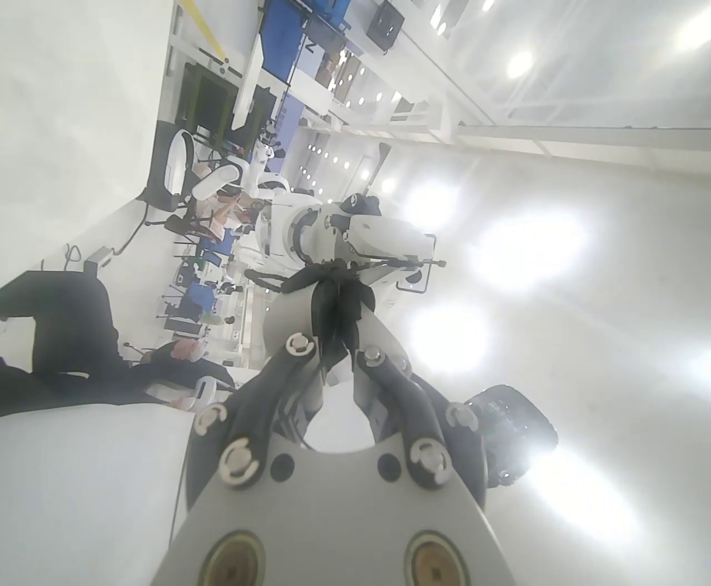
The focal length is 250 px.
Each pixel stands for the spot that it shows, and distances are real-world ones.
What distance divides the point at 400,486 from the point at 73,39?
0.461 metres

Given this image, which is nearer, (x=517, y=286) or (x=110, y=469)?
(x=110, y=469)

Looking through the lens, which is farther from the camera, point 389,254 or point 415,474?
point 389,254

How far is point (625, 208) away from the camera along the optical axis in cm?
204.0

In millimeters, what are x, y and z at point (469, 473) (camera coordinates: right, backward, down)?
(34, -66, 48)

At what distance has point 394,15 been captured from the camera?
9.862ft

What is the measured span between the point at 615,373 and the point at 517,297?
3.030 feet

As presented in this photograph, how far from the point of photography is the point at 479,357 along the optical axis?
2.687 metres

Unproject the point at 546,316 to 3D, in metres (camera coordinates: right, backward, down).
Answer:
(1.870, -2.260, 0.228)

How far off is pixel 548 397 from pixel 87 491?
2.832 m

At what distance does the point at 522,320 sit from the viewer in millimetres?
2432

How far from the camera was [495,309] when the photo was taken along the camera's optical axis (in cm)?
271.0

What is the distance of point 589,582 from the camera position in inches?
62.40

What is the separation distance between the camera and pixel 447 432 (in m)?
0.074

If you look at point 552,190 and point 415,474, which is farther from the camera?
point 552,190

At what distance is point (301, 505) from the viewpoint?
0.057 meters

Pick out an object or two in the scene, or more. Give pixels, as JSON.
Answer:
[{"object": "zip tie", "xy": [295, 279]}]

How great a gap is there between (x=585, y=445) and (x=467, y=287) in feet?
5.746
